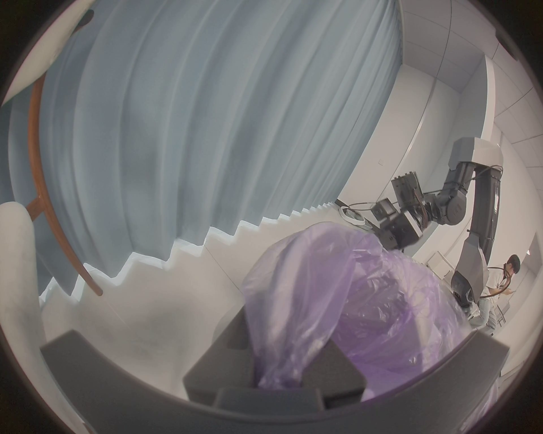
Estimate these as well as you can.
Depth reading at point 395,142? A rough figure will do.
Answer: 146 centimeters.
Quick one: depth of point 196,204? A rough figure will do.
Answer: 50 centimeters.
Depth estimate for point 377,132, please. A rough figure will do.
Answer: 155 centimeters.
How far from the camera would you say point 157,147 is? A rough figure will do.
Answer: 27 centimeters.
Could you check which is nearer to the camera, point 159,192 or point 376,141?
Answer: Point 159,192.
